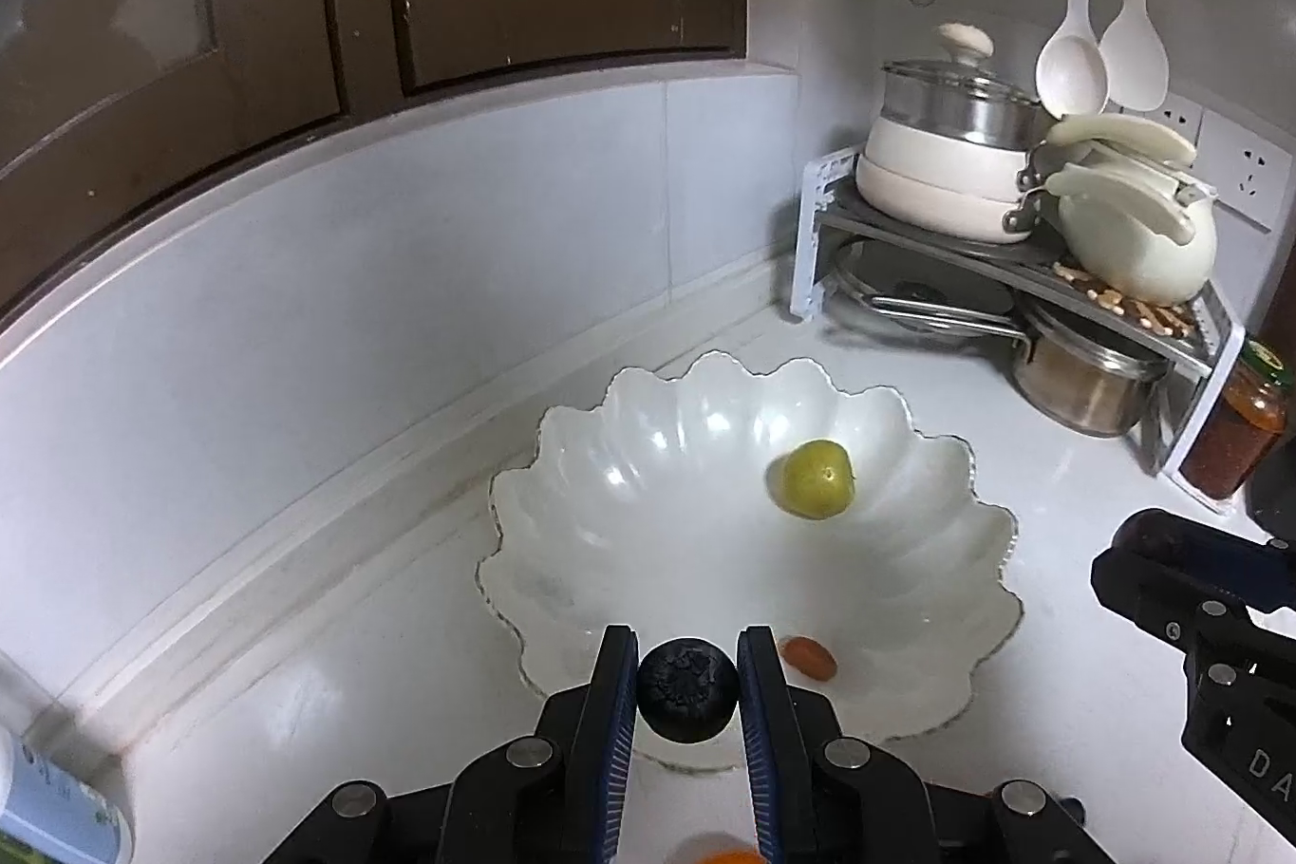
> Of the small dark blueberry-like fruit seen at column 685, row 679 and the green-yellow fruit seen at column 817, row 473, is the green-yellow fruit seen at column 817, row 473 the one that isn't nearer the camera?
Yes.
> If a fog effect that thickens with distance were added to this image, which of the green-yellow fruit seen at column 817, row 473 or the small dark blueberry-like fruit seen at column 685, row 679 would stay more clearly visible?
The small dark blueberry-like fruit.
